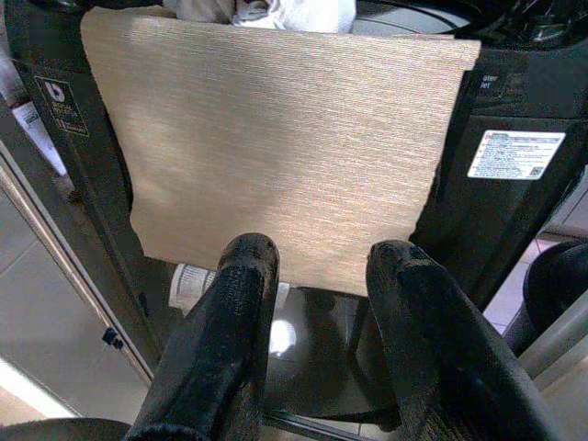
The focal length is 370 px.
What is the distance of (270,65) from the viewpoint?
0.924 ft

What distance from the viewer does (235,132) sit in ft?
1.065

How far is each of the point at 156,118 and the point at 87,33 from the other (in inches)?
3.36

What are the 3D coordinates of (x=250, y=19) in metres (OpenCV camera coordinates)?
(-0.033, -0.154, 0.290)

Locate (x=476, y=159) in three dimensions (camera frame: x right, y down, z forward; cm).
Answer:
(15.0, -4.6, 30.1)

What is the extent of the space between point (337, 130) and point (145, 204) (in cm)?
24.3

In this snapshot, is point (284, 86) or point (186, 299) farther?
point (186, 299)

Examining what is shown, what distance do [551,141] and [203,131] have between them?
0.289 m

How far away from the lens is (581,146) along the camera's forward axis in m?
0.292

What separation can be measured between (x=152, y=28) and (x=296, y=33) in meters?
0.121

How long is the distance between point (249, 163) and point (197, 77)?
85 mm

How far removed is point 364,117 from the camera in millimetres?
286

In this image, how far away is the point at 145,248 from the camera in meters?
0.461

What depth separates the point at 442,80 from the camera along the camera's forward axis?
0.267 meters

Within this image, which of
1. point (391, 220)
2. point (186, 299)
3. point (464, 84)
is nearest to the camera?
point (464, 84)

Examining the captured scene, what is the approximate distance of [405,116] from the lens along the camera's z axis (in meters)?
0.281

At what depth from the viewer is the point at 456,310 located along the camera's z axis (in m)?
0.064

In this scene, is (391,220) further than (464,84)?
Yes

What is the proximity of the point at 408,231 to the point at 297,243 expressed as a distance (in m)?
0.113

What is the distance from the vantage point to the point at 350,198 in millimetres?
336

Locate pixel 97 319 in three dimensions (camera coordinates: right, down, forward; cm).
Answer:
(-32.0, 17.0, 60.8)

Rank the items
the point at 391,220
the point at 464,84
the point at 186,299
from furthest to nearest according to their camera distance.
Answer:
1. the point at 186,299
2. the point at 391,220
3. the point at 464,84
